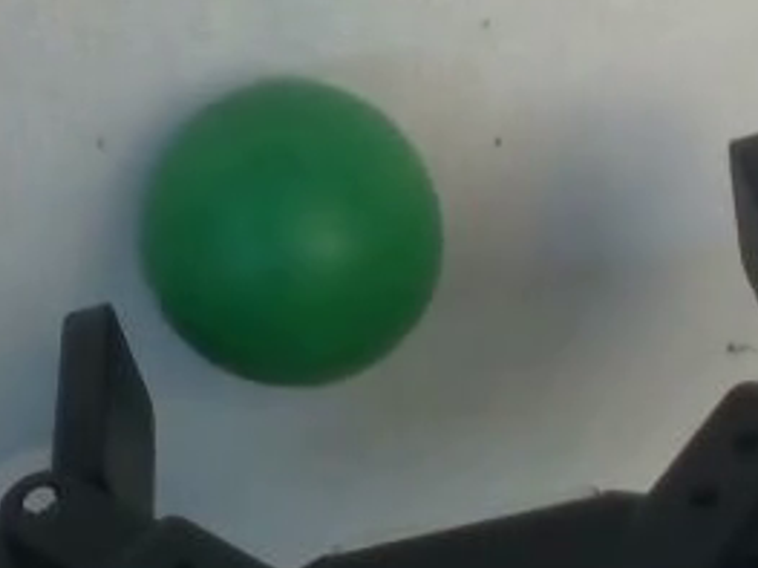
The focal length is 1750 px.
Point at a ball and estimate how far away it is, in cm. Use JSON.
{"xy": [295, 232], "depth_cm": 23.6}
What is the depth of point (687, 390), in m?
0.302
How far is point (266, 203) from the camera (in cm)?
23.6
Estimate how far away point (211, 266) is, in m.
0.241
